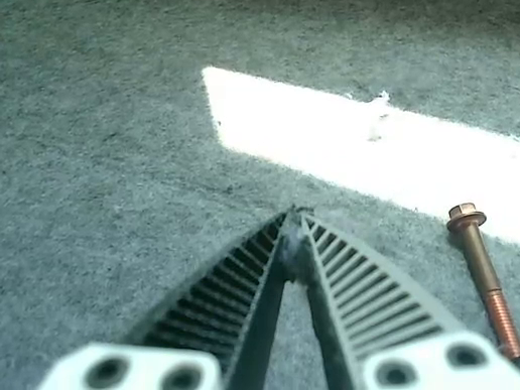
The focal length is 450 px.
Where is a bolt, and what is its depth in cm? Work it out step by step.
Pixel: (484, 274)
Opposite edges: (460, 204), (512, 360)
Span in pixels = sqrt((512 - 460)^2 + (360 - 204)^2) = 164 px
Actual span ≈ 7.3 cm
Distance from the camera = focal length * actual span / span in pixels = 450 * 7.3 / 164 = 20.0 cm
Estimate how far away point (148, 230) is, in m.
0.242
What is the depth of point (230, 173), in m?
0.265
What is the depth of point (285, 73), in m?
0.324
